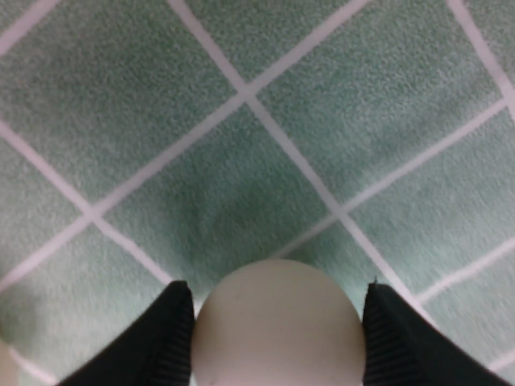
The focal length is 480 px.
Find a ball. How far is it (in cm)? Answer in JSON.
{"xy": [277, 326], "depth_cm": 9.7}
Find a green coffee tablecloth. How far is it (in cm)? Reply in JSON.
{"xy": [298, 107], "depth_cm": 11.0}
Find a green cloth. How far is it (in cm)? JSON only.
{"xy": [239, 214], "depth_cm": 11.9}
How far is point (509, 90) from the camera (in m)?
0.11
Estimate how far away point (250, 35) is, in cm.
10.3
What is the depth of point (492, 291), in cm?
13.6
